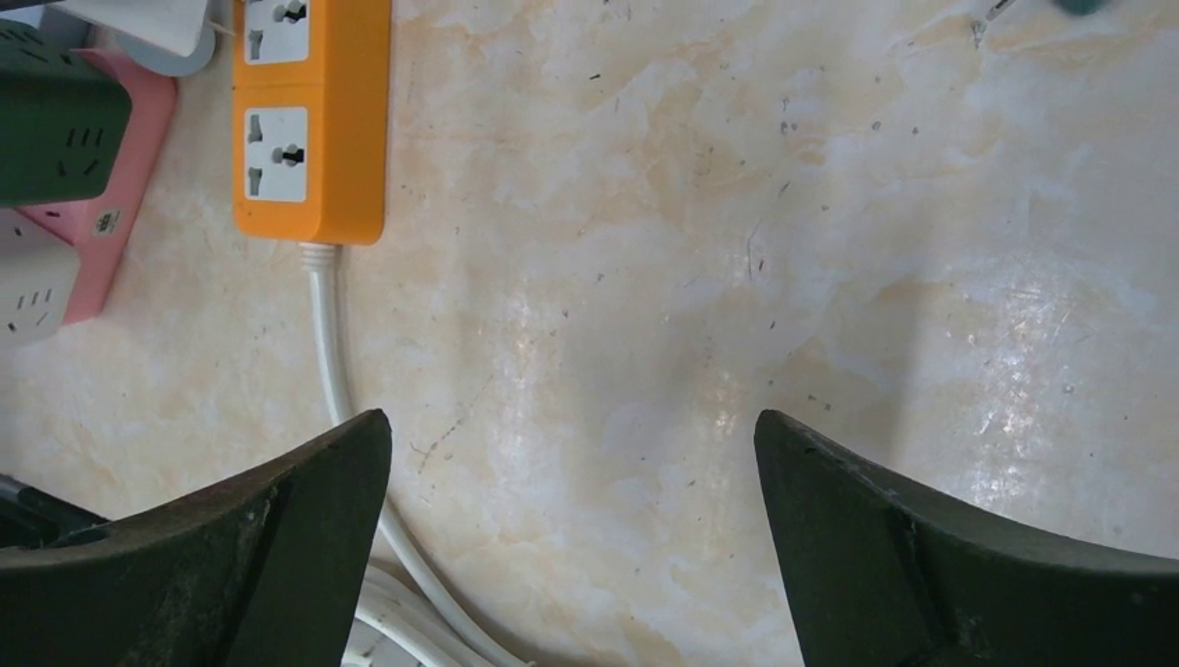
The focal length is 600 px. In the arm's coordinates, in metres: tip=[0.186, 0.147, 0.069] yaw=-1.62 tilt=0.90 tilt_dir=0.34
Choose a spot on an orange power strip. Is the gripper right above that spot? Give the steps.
Orange power strip: at (309, 42)
Spot straight below the gripper: (651, 390)
Gap right in the image ≈ -0.114 m
Gap up in the image ≈ 0.120 m
Image right, in the arm's axes = (cos(yaw), sin(yaw)) = (cos(-1.62), sin(-1.62)) = (-0.049, -0.999)
Image up, in the arm's axes = (-sin(yaw), cos(yaw)) = (0.999, -0.049)
Move = gap right * image right + gap up * image up = -0.114 * (-0.049, -0.999) + 0.120 * (0.999, -0.049) = (0.125, 0.108) m
Target = tip + move = (0.186, 0.147) + (0.125, 0.108) = (0.311, 0.255) m
Distance to move = sqrt(0.125^2 + 0.108^2) = 0.165 m
Lined up (within 0.02 m)? 0.165 >= 0.02, so no
